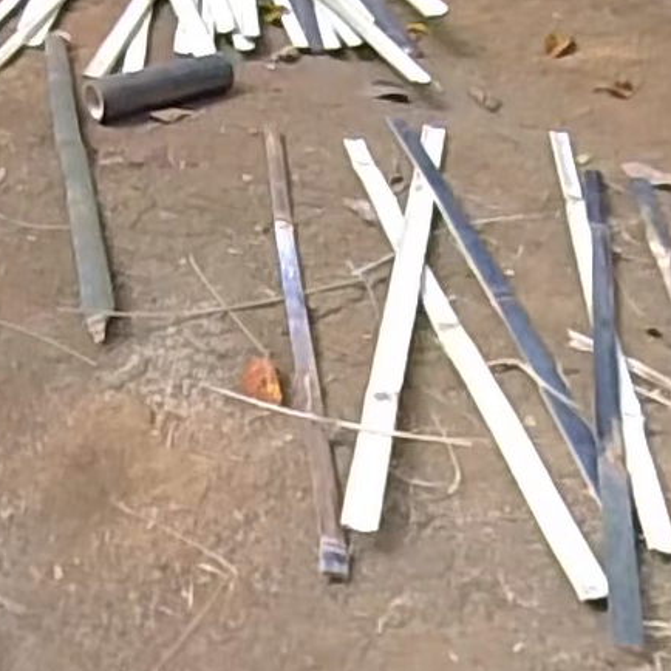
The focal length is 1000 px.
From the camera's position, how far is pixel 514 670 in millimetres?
922

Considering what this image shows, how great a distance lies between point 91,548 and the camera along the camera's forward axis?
998 mm

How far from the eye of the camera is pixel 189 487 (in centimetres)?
105.6

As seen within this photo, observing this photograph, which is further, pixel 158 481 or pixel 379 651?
pixel 158 481

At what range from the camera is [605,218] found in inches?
59.94

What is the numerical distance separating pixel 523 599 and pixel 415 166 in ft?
2.611

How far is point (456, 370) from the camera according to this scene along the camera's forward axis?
121.7cm

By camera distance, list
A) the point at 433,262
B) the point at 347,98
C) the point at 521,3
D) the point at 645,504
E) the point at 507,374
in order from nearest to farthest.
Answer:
the point at 645,504
the point at 507,374
the point at 433,262
the point at 347,98
the point at 521,3

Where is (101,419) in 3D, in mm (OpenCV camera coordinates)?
(-257, 91, 1112)

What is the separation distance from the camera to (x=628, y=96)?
1.931m

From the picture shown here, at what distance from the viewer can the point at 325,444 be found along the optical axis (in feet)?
3.621

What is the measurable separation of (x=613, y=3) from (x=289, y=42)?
881 mm

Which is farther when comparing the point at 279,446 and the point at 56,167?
the point at 56,167

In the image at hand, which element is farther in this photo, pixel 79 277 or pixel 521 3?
pixel 521 3

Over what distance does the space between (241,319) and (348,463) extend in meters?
0.285

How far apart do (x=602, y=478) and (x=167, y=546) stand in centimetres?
45.6

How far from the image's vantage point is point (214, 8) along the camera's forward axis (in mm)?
2063

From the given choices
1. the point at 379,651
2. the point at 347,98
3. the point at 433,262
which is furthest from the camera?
the point at 347,98

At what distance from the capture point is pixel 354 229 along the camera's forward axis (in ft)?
4.754

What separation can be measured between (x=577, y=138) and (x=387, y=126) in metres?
0.347

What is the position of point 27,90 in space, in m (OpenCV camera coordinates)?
(-0.537, -0.426, 1.714)

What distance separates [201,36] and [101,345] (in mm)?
948

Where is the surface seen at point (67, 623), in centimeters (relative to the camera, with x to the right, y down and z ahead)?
(-24.4, 26.1, 94.0)
